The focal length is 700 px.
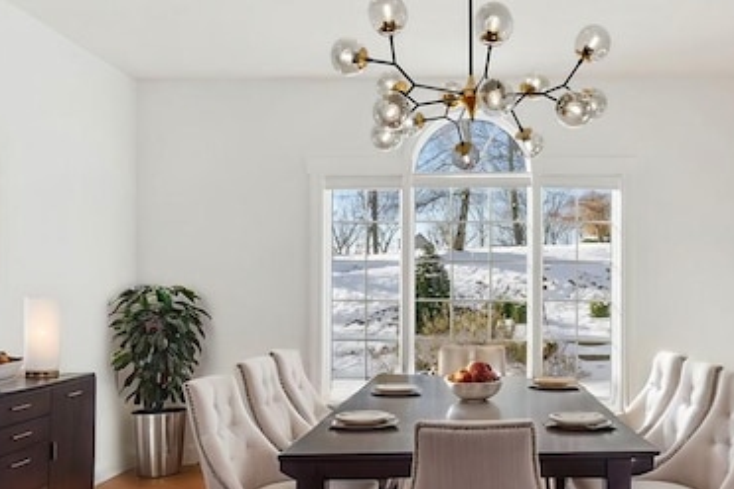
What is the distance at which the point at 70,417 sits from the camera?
404 centimetres

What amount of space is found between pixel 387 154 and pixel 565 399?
9.37 feet

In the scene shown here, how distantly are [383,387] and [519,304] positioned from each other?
2.11 meters

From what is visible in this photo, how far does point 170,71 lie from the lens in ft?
18.3

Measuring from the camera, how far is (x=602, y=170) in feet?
17.0

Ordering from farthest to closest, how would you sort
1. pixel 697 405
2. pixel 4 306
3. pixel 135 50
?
1. pixel 135 50
2. pixel 4 306
3. pixel 697 405

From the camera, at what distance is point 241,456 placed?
2919 mm

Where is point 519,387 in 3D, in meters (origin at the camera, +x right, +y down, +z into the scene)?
(0.81, 0.76, 3.59)

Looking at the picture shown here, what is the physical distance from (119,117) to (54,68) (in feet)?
2.51

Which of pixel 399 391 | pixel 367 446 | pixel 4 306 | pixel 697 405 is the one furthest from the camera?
pixel 4 306

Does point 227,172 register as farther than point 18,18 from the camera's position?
Yes

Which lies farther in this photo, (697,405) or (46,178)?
(46,178)

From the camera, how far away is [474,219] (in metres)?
5.47

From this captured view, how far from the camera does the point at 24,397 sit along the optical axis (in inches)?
144

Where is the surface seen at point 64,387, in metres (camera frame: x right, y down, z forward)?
(-1.61, 0.79, 3.99)

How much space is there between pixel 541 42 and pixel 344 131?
1705mm

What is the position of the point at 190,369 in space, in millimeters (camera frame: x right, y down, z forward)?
(-1277, 934, 5317)

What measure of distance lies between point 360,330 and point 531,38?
252 cm

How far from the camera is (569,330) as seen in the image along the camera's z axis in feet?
17.2

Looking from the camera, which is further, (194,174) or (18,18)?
(194,174)

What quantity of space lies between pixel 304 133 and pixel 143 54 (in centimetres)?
120

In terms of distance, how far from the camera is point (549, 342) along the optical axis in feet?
17.2

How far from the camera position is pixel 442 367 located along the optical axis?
4378 mm
